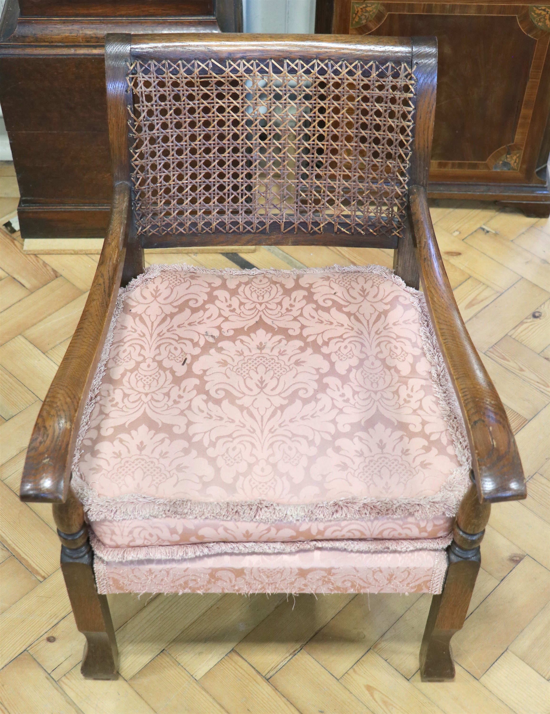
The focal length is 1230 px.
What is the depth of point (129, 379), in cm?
171.8
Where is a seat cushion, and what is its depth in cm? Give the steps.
Location: (270, 411)
Edge pixels: (84, 414), (458, 408)
Size in pixels = sqrt((458 - 84)^2 + (414 - 408)^2) = 374 px
Physical size: about 51.1 cm
Distance from the camera = focal length * physical size / size in pixels = 1230 * 51.1 / 374 = 168.1 cm
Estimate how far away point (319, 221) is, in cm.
187.6
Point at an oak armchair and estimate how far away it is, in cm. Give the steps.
Location: (270, 344)
Edge pixels: (270, 39), (270, 589)
Size in pixels = 589 - 39 = 550 px
Physical size: about 76.9 cm
Distance from the camera = focal length * physical size / size in pixels = 1230 * 76.9 / 550 = 172.0 cm
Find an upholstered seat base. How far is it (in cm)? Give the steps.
Location: (277, 575)
Edge pixels: (97, 577), (445, 572)
Size in pixels = sqrt((445 - 97)^2 + (577 - 572)^2) = 348 px
Physical size: about 46.3 cm
Distance from the camera = focal length * physical size / size in pixels = 1230 * 46.3 / 348 = 163.6 cm
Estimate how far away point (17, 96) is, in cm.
228.5
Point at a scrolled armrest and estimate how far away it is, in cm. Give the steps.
Location: (77, 371)
Edge pixels: (36, 502), (126, 183)
Size in pixels = sqrt((126 - 36)^2 + (502 - 183)^2) = 331 px
Physical size: about 42.0 cm
Distance from the camera = focal length * physical size / size in pixels = 1230 * 42.0 / 331 = 156.1 cm
